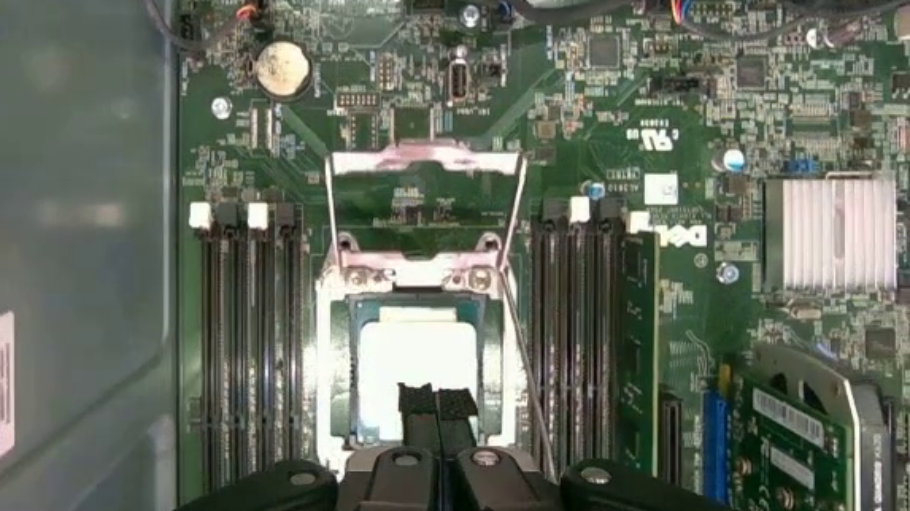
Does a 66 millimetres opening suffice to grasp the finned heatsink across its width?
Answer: Yes.
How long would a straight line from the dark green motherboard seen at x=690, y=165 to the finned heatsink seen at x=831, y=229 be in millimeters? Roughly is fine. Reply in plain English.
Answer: Close to 57 millimetres.
